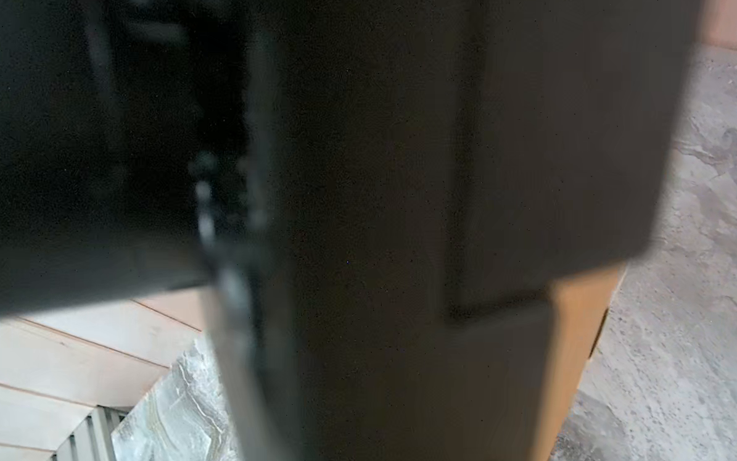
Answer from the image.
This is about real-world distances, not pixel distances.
Q: distance between the point at (653, 336) and the point at (684, 287)?
Answer:
1.7 inches
Between the point at (218, 447) and the point at (712, 329), what's the distance?
Answer:
18.1 inches
Is the point at (218, 447) nearer to the point the photo was taken from than the point at (653, 323)? True or false?
Answer:
false
Please give distance of the point at (653, 323) from the point at (661, 263).
Answer:
1.9 inches
Estimate depth: the point at (712, 329).
Answer:
10.2 inches
Report the depth value at the point at (653, 336).
Answer:
10.9 inches
